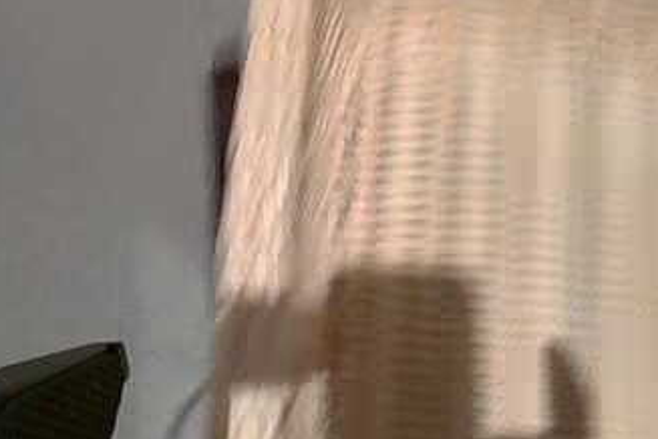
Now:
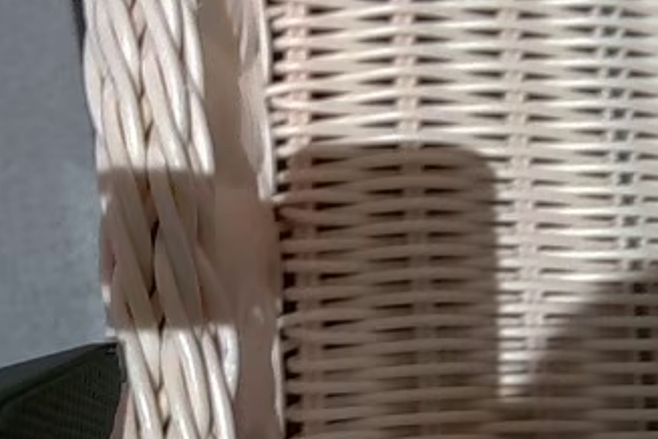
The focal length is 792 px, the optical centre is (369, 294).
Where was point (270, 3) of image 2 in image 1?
[350, 170]
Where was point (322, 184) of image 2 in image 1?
[365, 296]
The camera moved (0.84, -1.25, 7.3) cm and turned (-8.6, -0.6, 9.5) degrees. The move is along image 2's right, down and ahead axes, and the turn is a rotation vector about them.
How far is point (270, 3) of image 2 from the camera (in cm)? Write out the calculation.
Match in image 1: (350, 170)
Lens distortion: small
With the camera's turn undone = (350, 170) rotated by (8.6, 0.6, -9.5) degrees = (327, 49)
Shift in x = 327 - 270 = 57 px
Pixels from centre = 327 - 369 = -42 px
Depth = (focal length × move right - pixels from centre × move ahead) / shift = (792 × 0.84 - (-42) × 7.3) / 57 = (665.28 - (-306.6)) / 57 = 971.88 / 57 = 17.1 cm
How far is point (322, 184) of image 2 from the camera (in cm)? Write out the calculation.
Match in image 1: (365, 296)
Lens distortion: small
With the camera's turn undone = (365, 296) rotated by (8.6, 0.6, -9.5) degrees = (364, 177)
Shift in x = 364 - 322 = 42 px
Pixels from centre = 364 - 369 = -5 px
Depth = (focal length × move right - pixels from centre × move ahead) / shift = (792 × 0.84 - (-5) × 7.3) / 42 = (665.28 - (-36.5)) / 42 = 701.78 / 42 = 16.7 cm
